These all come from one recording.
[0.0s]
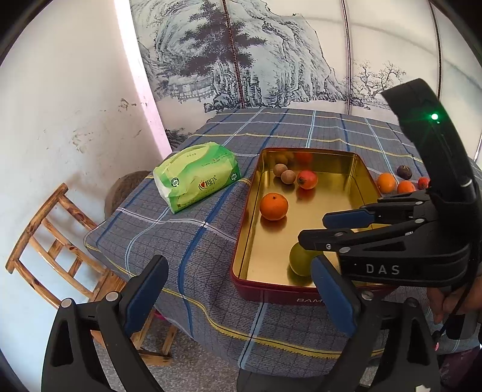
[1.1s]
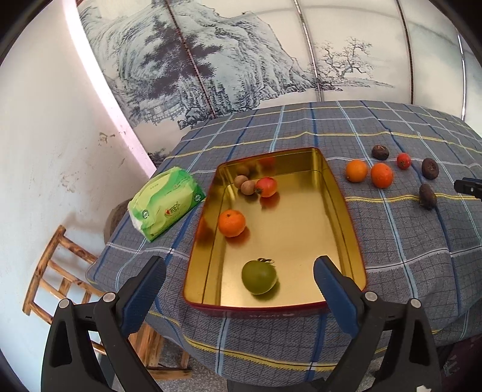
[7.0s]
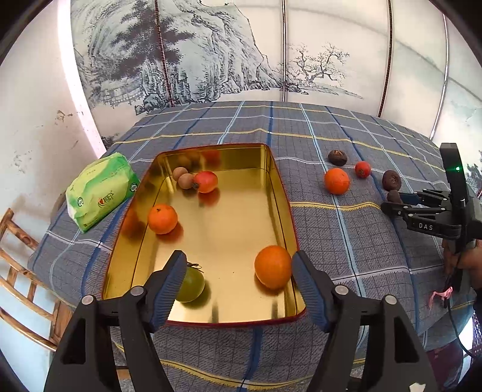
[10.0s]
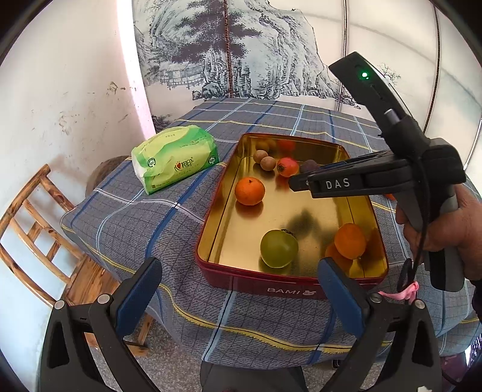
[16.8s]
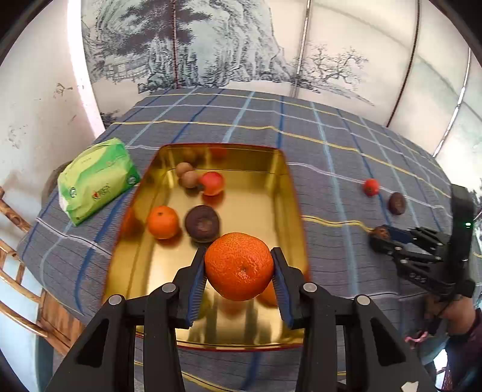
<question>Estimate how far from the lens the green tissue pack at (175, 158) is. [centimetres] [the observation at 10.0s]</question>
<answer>26.0</answer>
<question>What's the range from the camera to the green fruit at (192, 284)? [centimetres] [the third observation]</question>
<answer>14.9</answer>
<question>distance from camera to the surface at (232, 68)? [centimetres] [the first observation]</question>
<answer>65.7</answer>
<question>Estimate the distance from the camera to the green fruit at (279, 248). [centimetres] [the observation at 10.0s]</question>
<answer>16.5</answer>
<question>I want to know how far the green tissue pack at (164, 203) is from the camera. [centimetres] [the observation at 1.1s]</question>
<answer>29.2</answer>
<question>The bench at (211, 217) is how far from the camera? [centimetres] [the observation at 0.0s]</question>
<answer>25.0</answer>
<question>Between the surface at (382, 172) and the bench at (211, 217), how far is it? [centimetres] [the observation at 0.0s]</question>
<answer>34.8</answer>
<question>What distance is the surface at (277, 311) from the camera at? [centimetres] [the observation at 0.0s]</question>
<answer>16.6</answer>
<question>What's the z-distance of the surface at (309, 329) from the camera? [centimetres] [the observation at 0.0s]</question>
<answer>14.6</answer>
